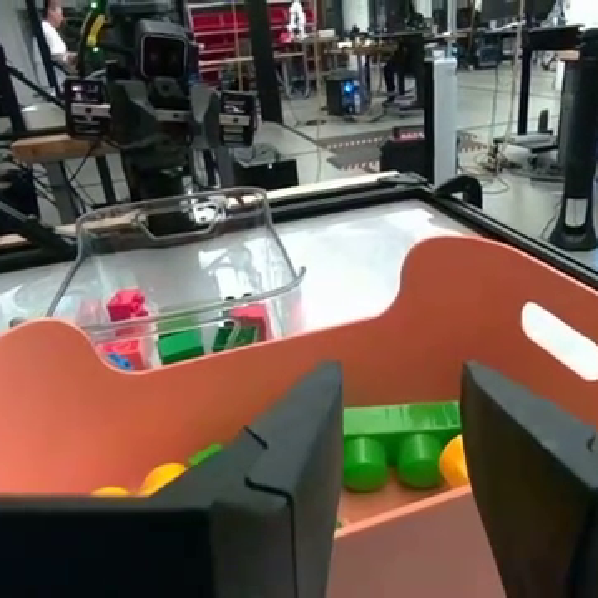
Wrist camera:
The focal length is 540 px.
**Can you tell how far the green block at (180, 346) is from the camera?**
Maybe 407mm.

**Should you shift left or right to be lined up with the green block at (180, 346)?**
Left.

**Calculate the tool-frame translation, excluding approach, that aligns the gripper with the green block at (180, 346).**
It's 136mm left and 119mm down in the gripper's frame.

